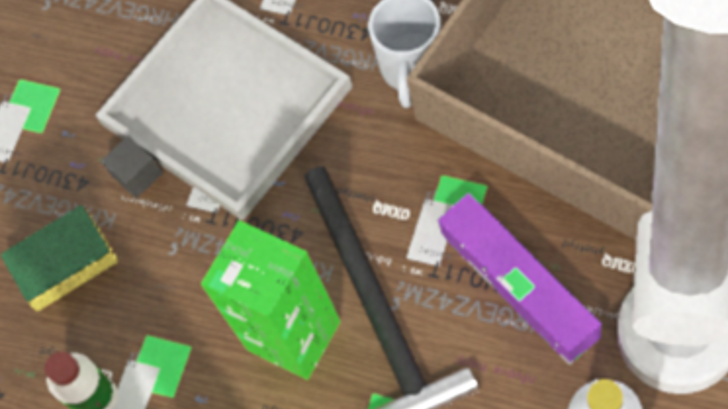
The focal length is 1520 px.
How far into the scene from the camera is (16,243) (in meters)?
1.606

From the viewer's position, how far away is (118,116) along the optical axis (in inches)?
64.80

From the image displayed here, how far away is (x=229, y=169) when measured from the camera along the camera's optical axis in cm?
160.1

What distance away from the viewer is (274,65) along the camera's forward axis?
1.643m

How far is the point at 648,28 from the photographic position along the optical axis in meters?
1.596

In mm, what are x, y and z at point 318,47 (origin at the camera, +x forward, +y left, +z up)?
(1648, 49, 168)

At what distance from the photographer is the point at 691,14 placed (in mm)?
821

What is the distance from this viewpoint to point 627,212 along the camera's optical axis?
1459mm

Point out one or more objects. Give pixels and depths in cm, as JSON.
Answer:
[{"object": "box", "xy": [273, 298], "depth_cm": 133.2}]

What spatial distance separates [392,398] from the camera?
148.0 centimetres

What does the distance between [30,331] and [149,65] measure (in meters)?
0.310

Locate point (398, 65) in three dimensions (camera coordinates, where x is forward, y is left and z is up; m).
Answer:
(1.560, -0.035, 0.141)
